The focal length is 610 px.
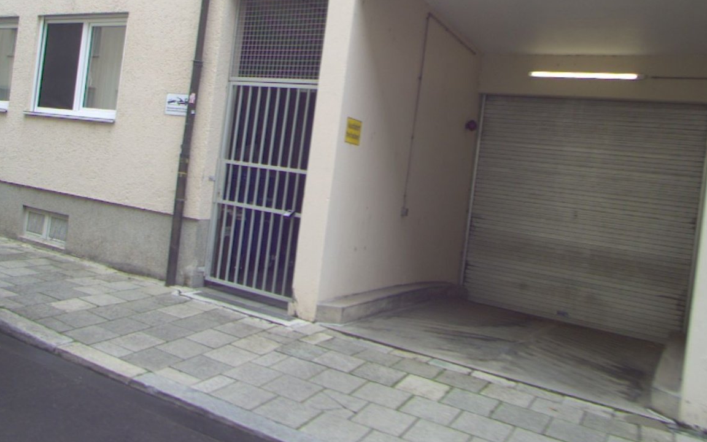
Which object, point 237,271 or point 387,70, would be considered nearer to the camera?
point 387,70

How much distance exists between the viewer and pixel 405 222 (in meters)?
7.71

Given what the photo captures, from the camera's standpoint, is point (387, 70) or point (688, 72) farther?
point (688, 72)

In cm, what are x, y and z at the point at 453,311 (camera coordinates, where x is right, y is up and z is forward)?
(126, -110, 791)

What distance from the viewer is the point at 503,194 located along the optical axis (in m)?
9.90

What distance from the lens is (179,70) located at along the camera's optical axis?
6794 millimetres

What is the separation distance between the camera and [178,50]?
6.82 meters

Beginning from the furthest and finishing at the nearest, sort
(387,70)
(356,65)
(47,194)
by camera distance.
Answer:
(47,194) → (387,70) → (356,65)

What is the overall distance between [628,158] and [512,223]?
73.5 inches

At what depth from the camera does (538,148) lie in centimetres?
967

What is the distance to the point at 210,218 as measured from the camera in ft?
22.3

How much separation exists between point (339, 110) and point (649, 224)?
542 centimetres

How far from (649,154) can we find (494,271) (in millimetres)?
2771

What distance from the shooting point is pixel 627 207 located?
9.08 meters

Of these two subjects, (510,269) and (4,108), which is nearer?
(4,108)

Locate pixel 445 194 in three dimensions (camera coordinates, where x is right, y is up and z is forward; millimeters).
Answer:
(1327, 371, 8969)

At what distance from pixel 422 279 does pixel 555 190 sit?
2.65 m

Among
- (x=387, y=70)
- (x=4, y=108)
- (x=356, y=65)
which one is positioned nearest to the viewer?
(x=356, y=65)

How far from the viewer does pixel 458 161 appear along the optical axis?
934cm

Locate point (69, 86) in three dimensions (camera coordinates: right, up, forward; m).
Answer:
(-3.85, 1.75, 7.84)

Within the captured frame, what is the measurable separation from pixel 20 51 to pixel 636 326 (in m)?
9.55

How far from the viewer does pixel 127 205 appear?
7172mm

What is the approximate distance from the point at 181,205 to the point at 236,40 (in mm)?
1902
